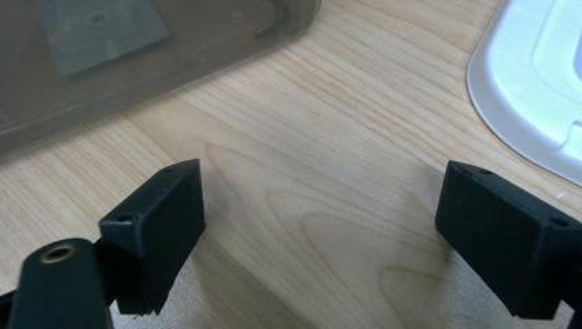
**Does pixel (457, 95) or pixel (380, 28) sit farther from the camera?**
pixel (380, 28)

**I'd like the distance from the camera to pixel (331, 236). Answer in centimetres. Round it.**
~10 cm

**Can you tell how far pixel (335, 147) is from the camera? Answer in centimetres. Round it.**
~11 cm

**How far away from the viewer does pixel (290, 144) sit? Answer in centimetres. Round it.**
~11 cm

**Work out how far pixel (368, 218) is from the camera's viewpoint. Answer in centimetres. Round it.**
~10 cm

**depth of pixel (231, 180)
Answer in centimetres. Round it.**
~11 cm

